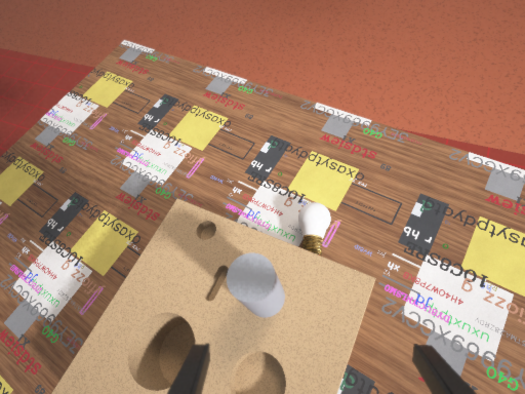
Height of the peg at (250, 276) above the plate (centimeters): 5
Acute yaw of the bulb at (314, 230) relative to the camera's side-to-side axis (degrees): 82
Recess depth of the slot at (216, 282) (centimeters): 1
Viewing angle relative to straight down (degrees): 30
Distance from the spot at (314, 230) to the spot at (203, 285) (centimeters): 10
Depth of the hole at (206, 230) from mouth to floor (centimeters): 1
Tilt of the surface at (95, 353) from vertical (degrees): 90
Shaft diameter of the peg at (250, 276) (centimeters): 3
